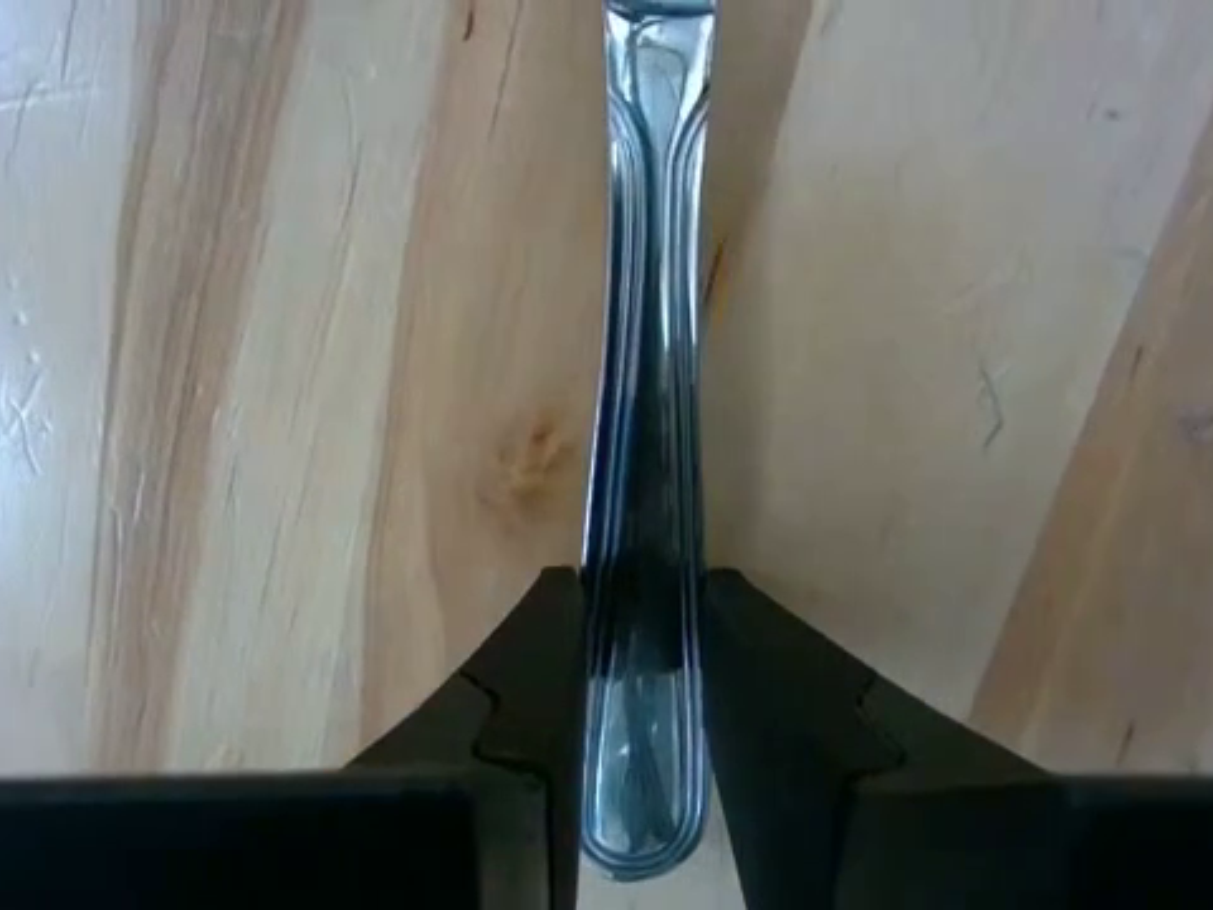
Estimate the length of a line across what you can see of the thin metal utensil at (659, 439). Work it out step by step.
Actual size: about 1.2 cm
Edges: (596, 439), (697, 440)
Apparent size = sqrt((697 - 596)^2 + (440 - 439)^2) = 101 px
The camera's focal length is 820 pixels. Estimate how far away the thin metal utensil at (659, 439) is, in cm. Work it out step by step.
Distance from the camera = focal length * actual size / apparent size = 820 * 1.2 / 101 = 9.7 cm
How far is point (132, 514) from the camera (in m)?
0.10
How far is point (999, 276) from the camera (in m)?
0.09
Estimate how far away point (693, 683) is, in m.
0.10
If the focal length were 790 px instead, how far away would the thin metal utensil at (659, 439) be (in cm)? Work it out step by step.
Distance from the camera = focal length * actual size / apparent size = 790 * 1.2 / 101 = 9.4 cm
